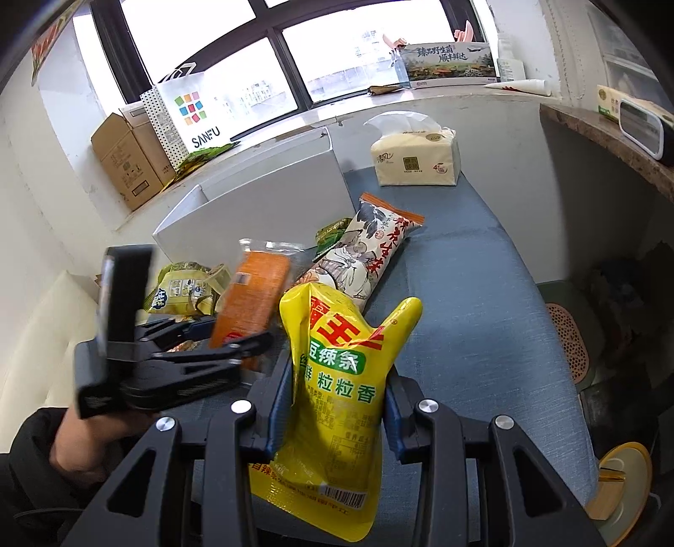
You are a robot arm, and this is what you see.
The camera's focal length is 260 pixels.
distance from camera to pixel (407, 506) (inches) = 4.7
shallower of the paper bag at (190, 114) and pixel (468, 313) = pixel (468, 313)
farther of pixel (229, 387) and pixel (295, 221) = pixel (295, 221)
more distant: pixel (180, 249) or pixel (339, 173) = pixel (180, 249)
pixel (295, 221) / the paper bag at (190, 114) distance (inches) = 34.7
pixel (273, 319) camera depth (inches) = 10.2
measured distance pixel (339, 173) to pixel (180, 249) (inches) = 10.0
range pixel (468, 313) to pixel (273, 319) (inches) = 7.4
